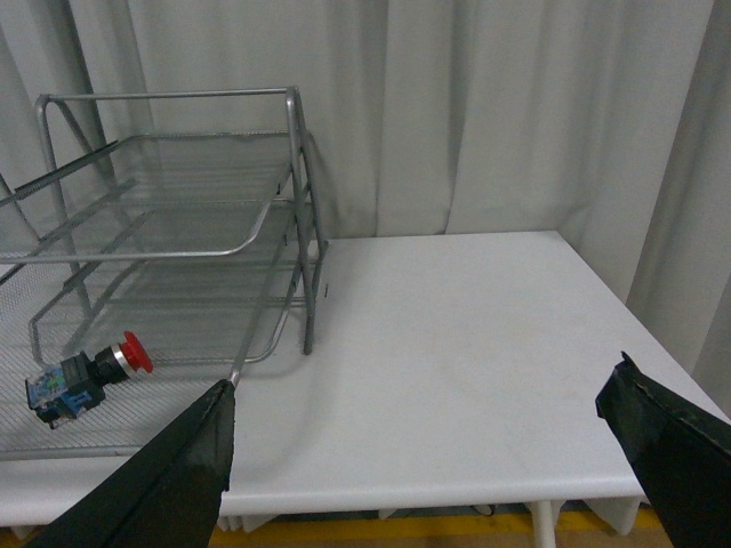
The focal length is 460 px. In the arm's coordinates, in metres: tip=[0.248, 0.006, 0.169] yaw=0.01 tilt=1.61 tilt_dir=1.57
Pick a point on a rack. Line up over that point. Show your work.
Rack: pixel (299, 171)
Going straight down, the gripper lands: below the image
Offset right in the image ≈ -0.084 m
Offset up in the image ≈ 0.429 m
Image right, in the arm's axes = (cos(yaw), sin(yaw)) = (cos(0.01), sin(0.01)) = (1.000, 0.010)
Image up, in the arm's axes = (-sin(yaw), cos(yaw)) = (-0.010, 1.000)
Move = offset right * image right + offset up * image up = -0.084 * (1.000, 0.010) + 0.429 * (-0.010, 1.000) = (-0.088, 0.428) m
Target = tip + move = (0.248, 0.006) + (-0.088, 0.428) = (0.160, 0.434) m
Length of the move = sqrt((-0.088)^2 + 0.428^2) = 0.437 m
Lined up already (within 0.02 m)? 0.437 >= 0.02, so no
